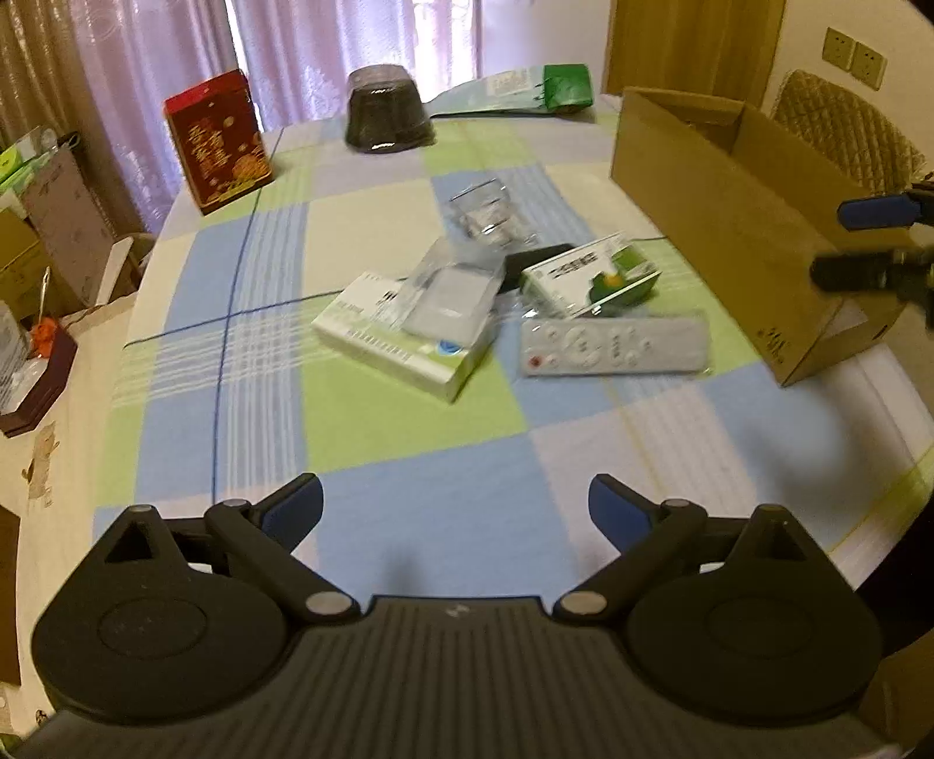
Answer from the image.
With pixel x increasing to the right, is the remote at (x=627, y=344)'s x-coordinate minus the image centre's x positive or negative? Positive.
Which way should a virtual pan shift the view, right or left, so that the remote drifts toward the centre? Right.
